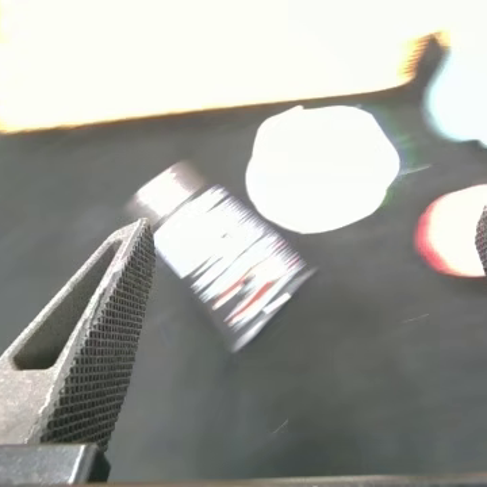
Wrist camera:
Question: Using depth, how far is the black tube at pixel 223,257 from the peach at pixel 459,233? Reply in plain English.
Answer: Approximately 177 mm.

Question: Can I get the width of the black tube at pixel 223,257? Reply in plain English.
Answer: Approximately 78 mm.

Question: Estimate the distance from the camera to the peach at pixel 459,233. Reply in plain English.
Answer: Maybe 325 mm.

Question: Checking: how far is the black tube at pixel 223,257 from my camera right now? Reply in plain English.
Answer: Maybe 333 mm.

